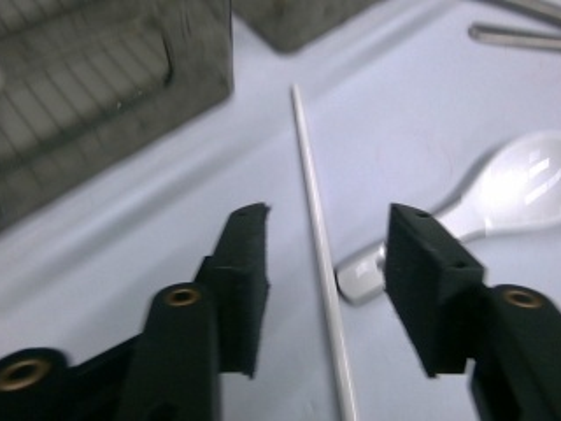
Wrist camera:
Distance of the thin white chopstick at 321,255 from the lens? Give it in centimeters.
Somewhere near 17.0cm.
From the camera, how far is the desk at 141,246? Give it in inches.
Looks like 6.6in.
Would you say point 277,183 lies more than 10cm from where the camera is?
yes
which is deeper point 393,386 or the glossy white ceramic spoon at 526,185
The glossy white ceramic spoon at 526,185 sits farther back.
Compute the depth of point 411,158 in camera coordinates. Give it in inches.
It's 7.7in away.
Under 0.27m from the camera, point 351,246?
yes
